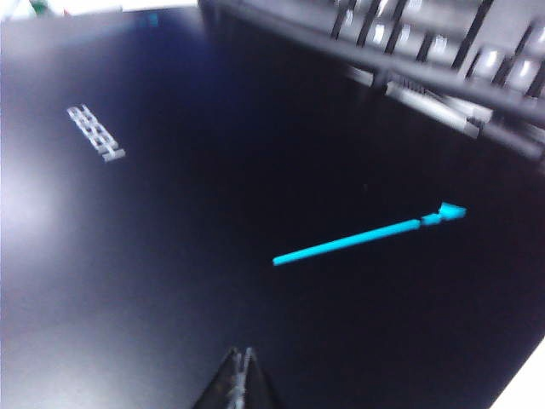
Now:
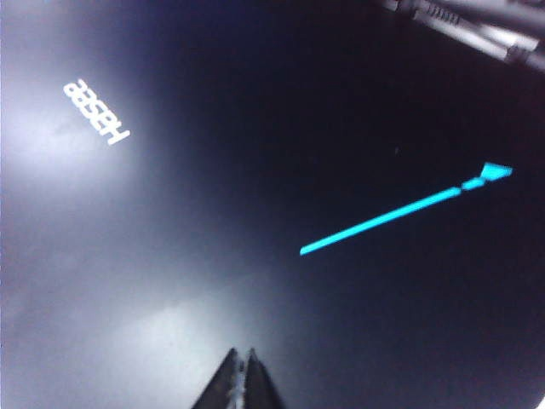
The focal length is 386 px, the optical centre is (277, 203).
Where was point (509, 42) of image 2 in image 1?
[466, 114]
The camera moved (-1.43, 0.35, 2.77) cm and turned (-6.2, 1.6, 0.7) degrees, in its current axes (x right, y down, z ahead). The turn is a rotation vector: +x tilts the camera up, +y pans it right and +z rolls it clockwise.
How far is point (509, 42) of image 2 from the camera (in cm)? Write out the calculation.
Match in image 1: (466, 114)
Lens distortion: small
Without the rotation = (466, 114) rotated by (6.2, -1.6, -0.7) degrees = (457, 68)
Parallax in x = 457 - 509 = -52 px
Pixels from centre = 457 - 277 = 180 px
Depth = (focal length * move right - pixels from centre * move ahead) / parallax = (386 * (-1.43) - 180 * 2.77) / (-52) = (-551.98 - 498.6) / (-52) = -1050.58 / (-52) = 20.2 cm
